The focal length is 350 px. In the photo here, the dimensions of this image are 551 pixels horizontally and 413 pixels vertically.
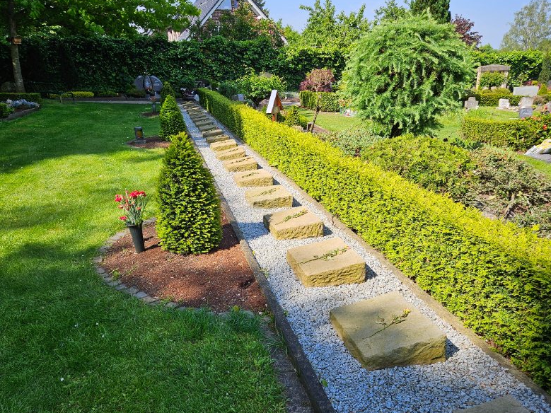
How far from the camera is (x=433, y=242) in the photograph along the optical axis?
4.36m

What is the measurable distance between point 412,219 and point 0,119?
62.8 ft

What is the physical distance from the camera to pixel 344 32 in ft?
140

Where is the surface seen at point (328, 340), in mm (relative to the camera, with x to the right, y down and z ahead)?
(599, 1510, 3866)

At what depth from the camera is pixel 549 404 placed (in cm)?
299

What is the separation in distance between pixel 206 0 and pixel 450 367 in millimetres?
51302

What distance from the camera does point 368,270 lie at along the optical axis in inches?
207

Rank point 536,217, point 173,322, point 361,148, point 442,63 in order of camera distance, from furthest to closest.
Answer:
point 361,148, point 442,63, point 536,217, point 173,322

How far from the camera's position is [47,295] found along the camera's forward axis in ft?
15.8

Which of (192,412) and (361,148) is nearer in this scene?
(192,412)

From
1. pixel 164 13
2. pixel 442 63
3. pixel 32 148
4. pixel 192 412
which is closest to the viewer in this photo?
pixel 192 412

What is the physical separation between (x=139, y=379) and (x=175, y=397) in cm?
46

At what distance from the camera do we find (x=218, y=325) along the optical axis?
13.5 ft

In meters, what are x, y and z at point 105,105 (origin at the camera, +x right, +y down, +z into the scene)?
(-10.65, -6.31, 22.42)

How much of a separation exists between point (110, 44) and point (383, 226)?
2892cm

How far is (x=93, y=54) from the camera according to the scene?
88.7ft

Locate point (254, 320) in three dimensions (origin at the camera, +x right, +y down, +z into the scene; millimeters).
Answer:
(-245, 1391, 4208)

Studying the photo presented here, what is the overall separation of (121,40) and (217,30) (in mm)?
15027

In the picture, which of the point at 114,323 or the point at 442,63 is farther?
the point at 442,63

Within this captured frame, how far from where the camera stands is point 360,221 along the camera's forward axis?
239 inches

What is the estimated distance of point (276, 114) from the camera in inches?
641

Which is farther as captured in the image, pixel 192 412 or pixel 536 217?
pixel 536 217

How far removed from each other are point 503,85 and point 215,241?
4068 cm
